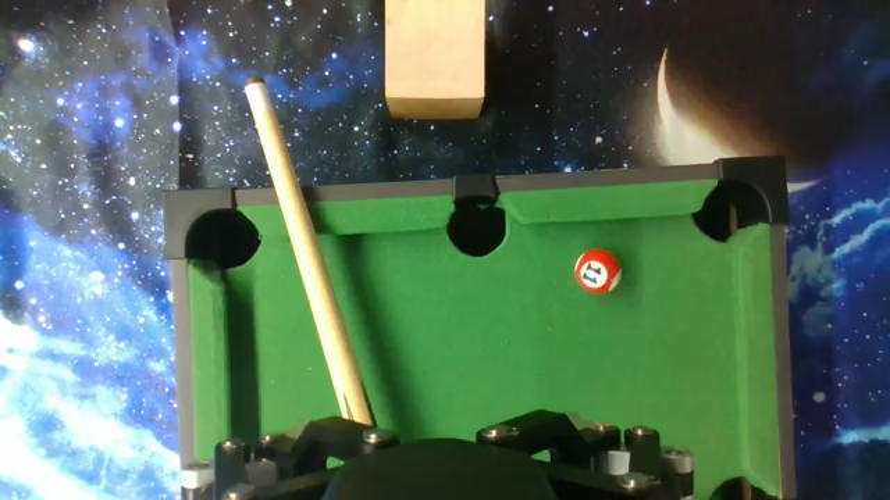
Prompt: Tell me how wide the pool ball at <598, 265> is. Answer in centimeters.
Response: Close to 2.4 cm.

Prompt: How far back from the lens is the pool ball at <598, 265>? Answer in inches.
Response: Around 13.5 in.

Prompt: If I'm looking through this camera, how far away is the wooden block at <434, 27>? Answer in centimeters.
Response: The wooden block at <434, 27> sits about 35.7 cm away.

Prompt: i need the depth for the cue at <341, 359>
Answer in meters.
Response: Estimated at 0.333 m.

